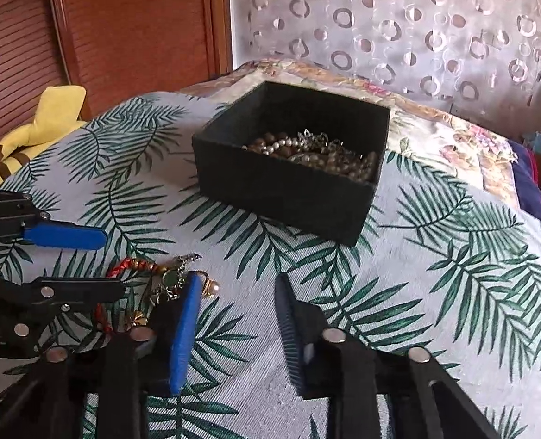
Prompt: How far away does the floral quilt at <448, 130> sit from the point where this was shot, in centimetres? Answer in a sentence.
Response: I'd say 96.3 cm.

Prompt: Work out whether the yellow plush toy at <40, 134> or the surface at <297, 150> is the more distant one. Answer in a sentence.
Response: The yellow plush toy at <40, 134>, it's more distant.

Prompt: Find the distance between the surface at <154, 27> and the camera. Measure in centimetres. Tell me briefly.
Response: Roughly 83.0 cm.

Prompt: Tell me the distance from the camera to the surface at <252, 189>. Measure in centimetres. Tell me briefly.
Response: Close to 19.7 cm.

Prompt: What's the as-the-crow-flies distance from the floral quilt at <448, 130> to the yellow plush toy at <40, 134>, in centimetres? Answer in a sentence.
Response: I get 134.0 cm.

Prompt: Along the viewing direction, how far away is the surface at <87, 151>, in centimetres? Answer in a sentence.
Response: Its depth is about 28.1 cm.

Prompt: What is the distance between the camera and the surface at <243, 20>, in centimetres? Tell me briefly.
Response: 183.5 cm, roughly.

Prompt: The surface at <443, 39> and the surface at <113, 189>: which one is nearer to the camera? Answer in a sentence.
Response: That's the surface at <113, 189>.

